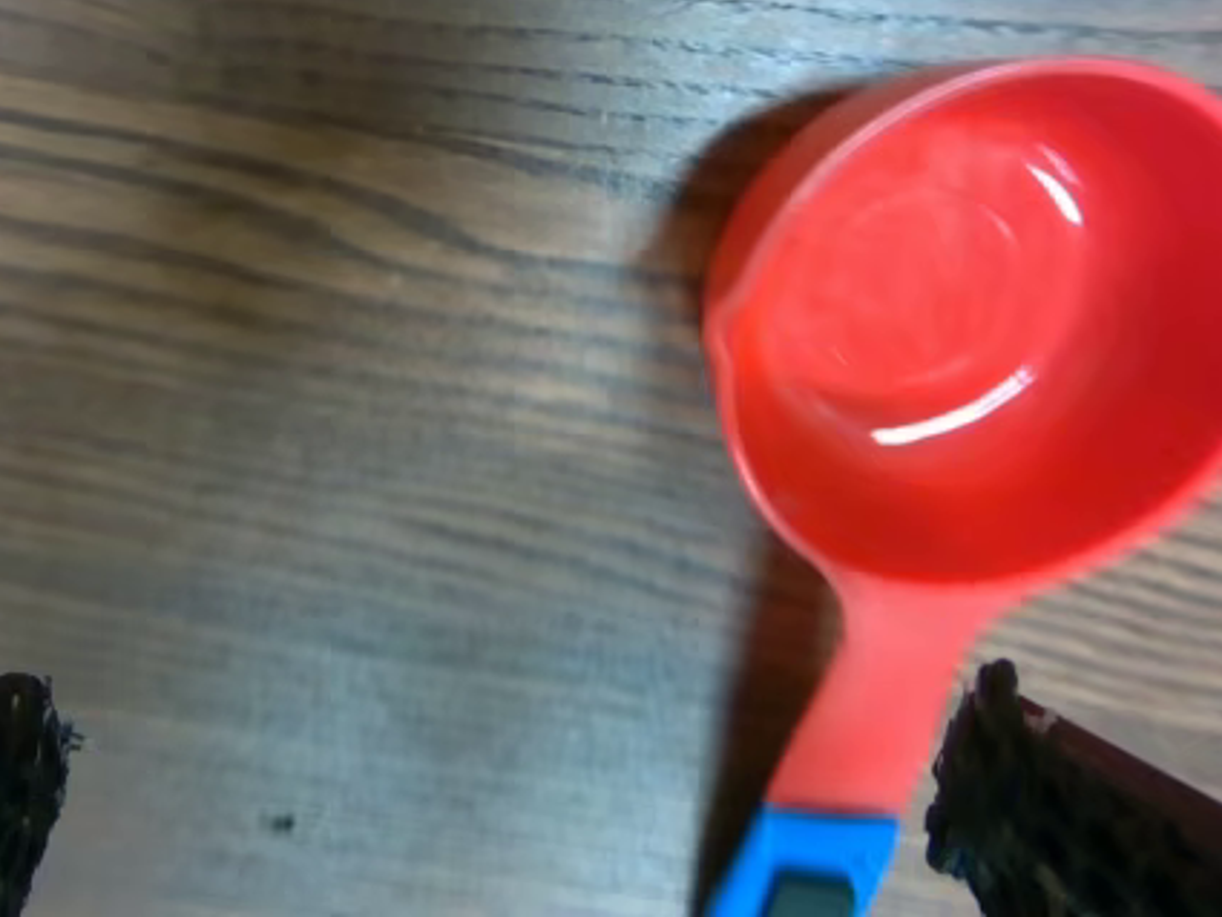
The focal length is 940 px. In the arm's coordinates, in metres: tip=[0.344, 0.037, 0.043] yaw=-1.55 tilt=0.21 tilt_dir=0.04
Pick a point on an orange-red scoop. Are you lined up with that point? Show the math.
Orange-red scoop: pixel (1004, 314)
Where the gripper would land: (512, 540)
Offset right in the image ~ 0.068 m
Offset up in the image ~ 0.037 m
Image right, in the arm's axes = (cos(yaw), sin(yaw)) = (cos(-1.55), sin(-1.55)) = (0.021, -1.000)
Image up, in the arm's axes = (-sin(yaw), cos(yaw)) = (1.000, 0.021)
Move = offset right * image right + offset up * image up = 0.068 * (0.021, -1.000) + 0.037 * (1.000, 0.021) = (0.038, -0.067) m
Goal = tip + move = (0.344, 0.037) + (0.038, -0.067) = (0.382, -0.030) m
Length of the move = sqrt(0.038**2 + (-0.067)**2) = 0.077 m
Lined up (within 0.02 m)? 0.077 >= 0.02, so no
